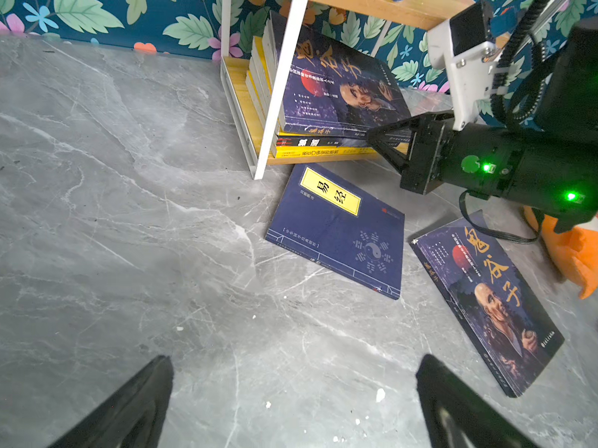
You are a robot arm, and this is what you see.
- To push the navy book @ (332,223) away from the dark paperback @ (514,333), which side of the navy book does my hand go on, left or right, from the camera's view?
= right
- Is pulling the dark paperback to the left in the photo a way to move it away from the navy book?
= no
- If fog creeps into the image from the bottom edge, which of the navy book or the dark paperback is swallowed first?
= the dark paperback
